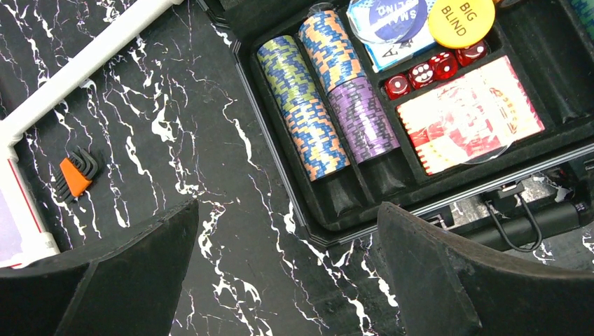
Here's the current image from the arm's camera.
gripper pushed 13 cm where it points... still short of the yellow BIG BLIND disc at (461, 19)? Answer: Yes.
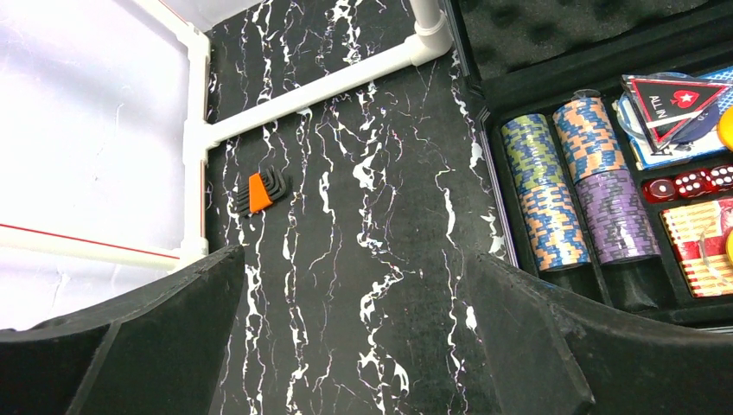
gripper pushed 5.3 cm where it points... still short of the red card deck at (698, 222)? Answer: Yes.
